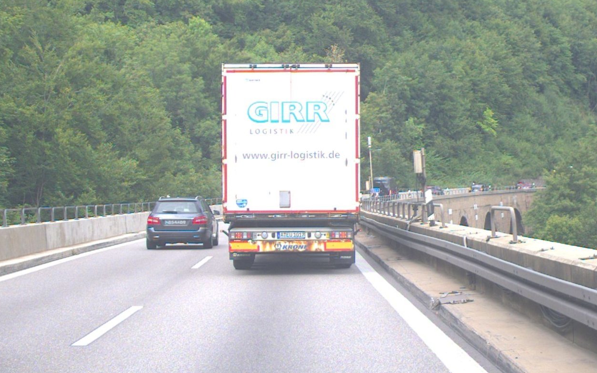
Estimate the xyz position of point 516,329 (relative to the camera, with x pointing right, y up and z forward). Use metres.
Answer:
(2.27, -1.48, 17.01)

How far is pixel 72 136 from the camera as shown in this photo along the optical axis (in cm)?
7815

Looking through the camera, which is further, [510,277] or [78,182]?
[78,182]

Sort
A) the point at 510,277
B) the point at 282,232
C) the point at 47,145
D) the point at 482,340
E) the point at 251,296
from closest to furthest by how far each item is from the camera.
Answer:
the point at 482,340 → the point at 510,277 → the point at 251,296 → the point at 282,232 → the point at 47,145

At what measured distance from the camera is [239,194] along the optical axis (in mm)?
29610

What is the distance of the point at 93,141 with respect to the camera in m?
75.1

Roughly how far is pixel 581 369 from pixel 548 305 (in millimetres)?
2360

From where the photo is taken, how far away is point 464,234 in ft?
88.9

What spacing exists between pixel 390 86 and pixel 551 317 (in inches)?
543

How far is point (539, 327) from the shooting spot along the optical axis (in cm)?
1671

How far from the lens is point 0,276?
30793 mm

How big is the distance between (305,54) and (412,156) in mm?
2659

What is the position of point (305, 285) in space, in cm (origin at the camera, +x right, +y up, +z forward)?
(12, -172, 2884)

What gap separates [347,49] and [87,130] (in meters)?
48.2

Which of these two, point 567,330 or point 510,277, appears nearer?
point 567,330

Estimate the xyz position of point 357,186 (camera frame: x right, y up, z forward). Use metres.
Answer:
(1.07, 0.00, 29.56)

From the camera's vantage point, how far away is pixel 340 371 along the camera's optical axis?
14650 mm

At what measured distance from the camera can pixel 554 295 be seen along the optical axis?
49.6 ft

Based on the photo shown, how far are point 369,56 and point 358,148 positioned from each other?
164cm

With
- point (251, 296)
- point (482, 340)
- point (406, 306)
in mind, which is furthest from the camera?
point (251, 296)

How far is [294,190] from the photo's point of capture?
2958 centimetres

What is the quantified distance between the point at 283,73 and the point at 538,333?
14.1 meters

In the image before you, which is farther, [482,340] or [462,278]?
[462,278]
